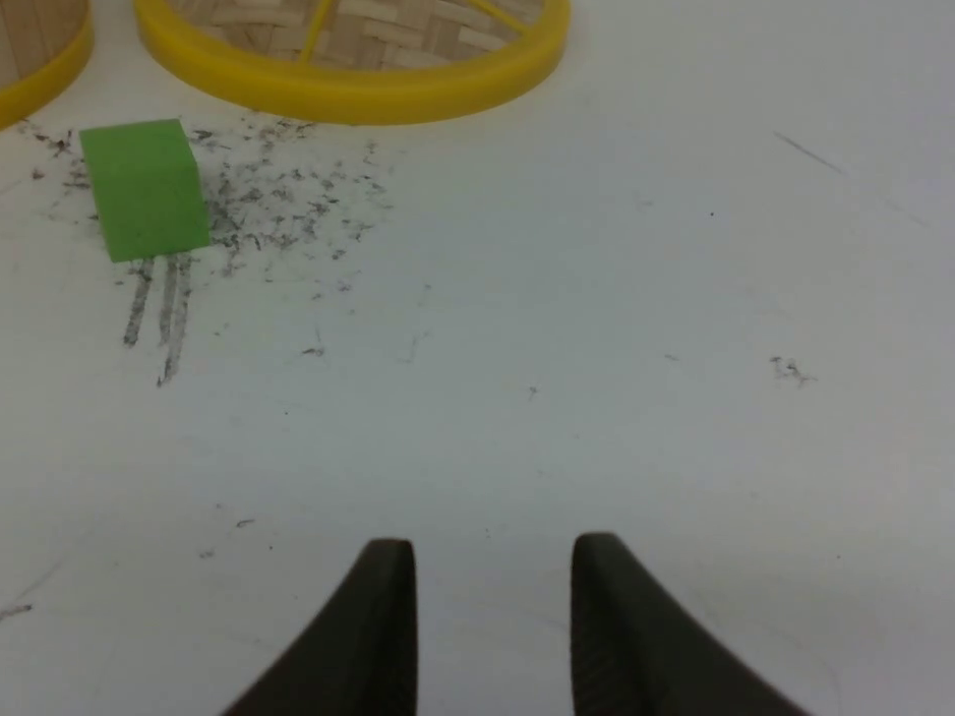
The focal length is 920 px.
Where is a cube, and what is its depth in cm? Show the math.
Position in the image: (144, 186)
Edge pixels: (131, 123), (162, 254)
Apparent size = sqrt((162 - 131)^2 + (254 - 123)^2) = 135 px
True size ≈ 4.7 cm
Depth = focal length * true size / apparent size = 920 * 4.7 / 135 = 32.0 cm
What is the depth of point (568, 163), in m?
0.404
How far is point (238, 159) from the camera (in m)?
0.387
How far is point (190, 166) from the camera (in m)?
0.317
